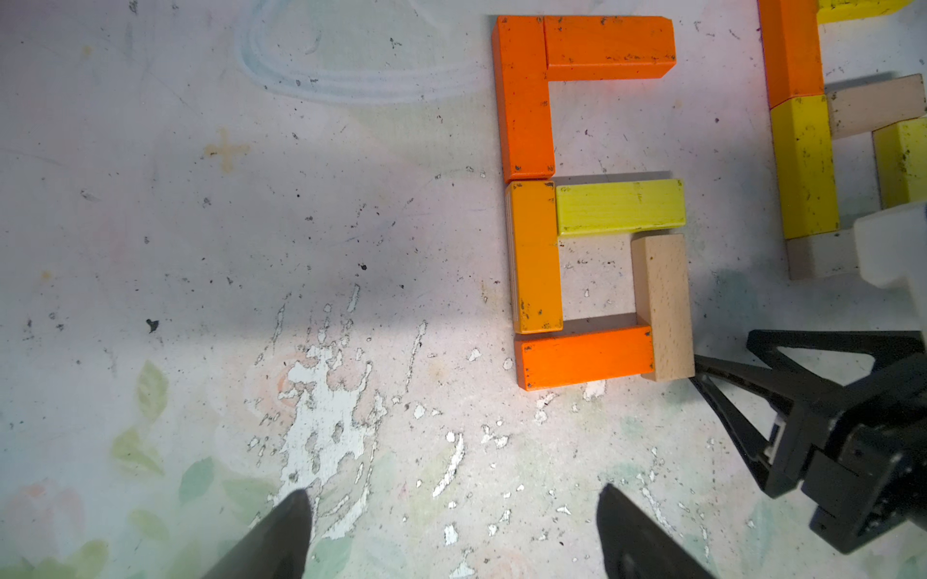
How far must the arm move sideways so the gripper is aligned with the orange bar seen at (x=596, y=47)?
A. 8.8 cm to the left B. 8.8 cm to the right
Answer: B.
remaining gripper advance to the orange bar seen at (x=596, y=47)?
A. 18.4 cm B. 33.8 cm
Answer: A.
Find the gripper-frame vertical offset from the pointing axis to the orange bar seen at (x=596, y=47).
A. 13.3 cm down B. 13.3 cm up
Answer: B.
